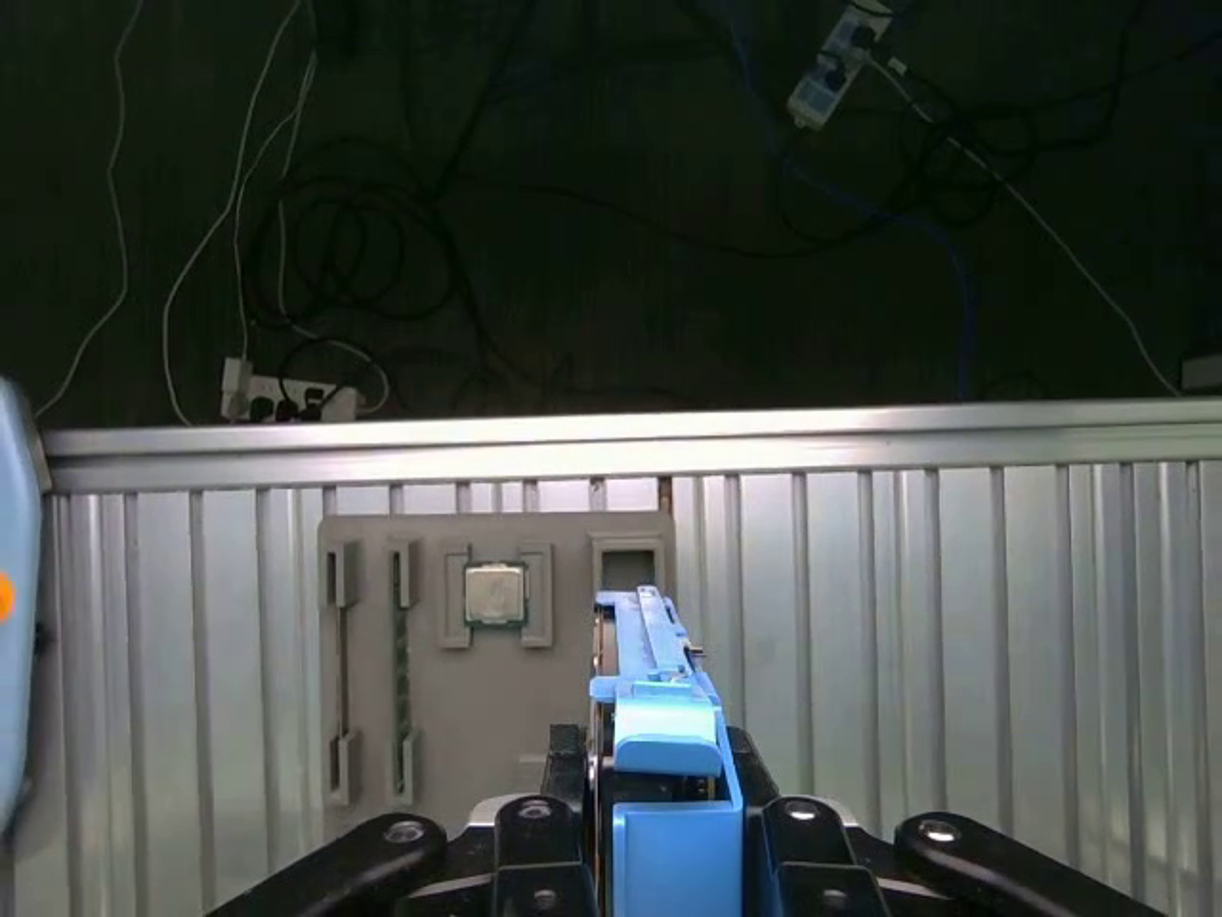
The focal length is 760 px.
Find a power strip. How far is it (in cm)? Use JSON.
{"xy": [252, 400], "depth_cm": 126.8}
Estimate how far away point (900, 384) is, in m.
1.307
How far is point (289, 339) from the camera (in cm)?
129.8
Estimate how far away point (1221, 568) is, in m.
0.455
